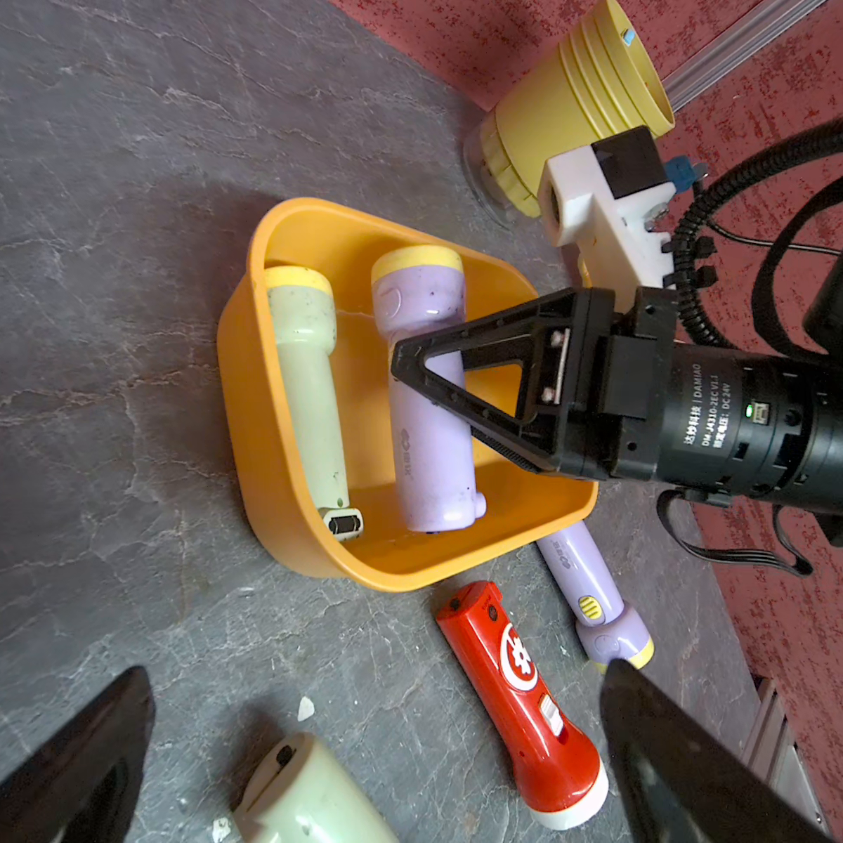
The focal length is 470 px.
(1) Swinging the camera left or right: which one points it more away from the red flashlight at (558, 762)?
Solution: left
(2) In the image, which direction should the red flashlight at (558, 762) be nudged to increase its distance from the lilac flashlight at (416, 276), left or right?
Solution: right
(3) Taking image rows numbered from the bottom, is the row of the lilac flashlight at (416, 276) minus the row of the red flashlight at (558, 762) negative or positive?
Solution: positive
